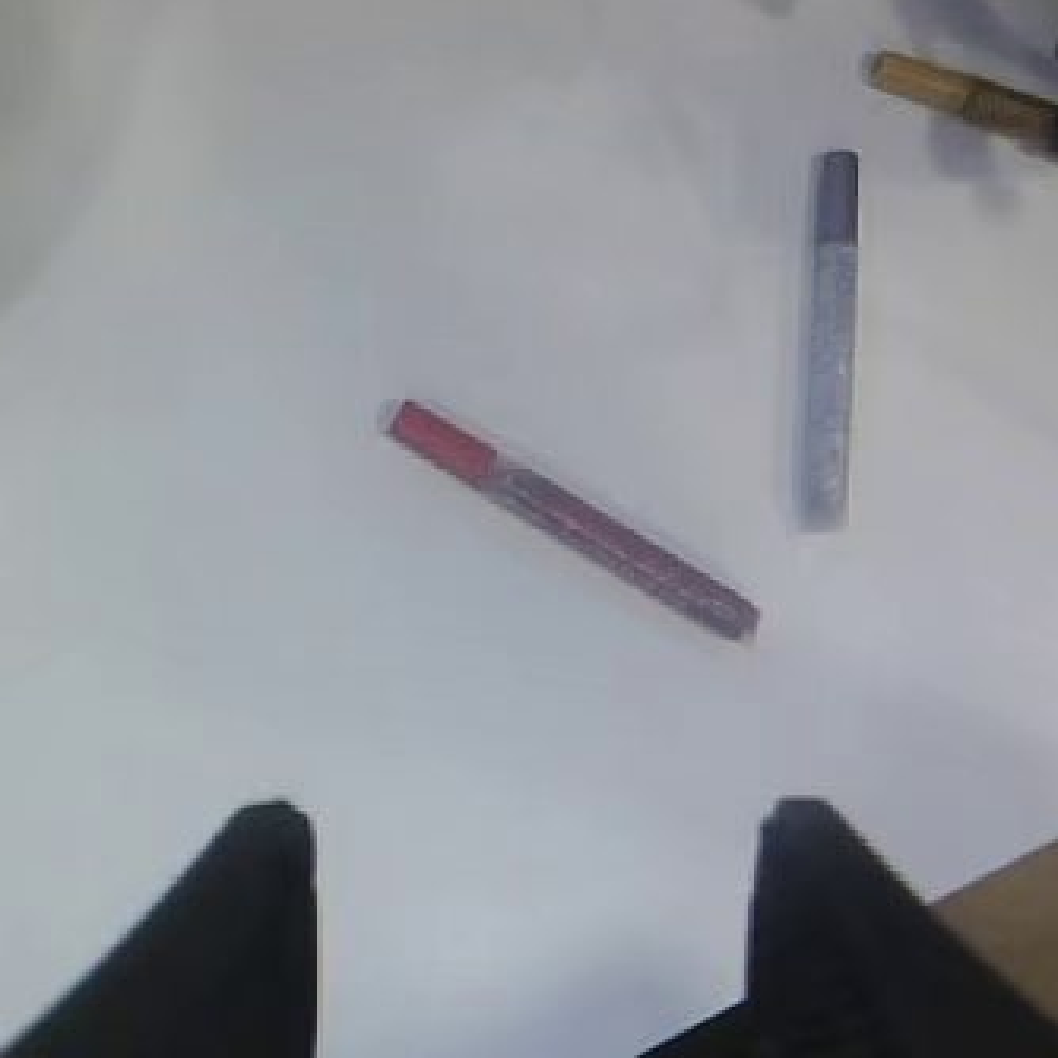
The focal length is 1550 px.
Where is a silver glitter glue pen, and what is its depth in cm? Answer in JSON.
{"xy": [834, 274], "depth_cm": 51.8}
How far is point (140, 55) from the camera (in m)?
0.486
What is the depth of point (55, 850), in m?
0.433
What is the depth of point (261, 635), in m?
0.458
